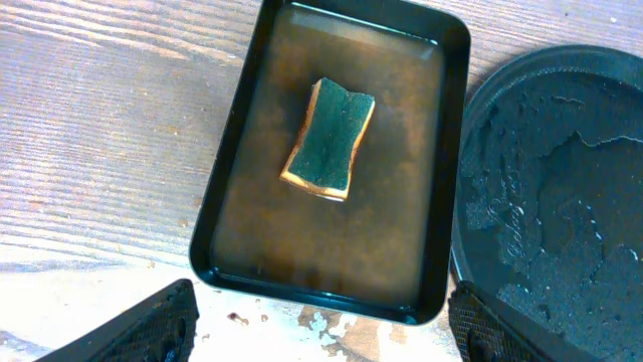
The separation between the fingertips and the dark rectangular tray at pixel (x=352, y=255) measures 0.181 m.
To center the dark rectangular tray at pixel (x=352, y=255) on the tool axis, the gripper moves 0.023 m to the right and 0.103 m down.
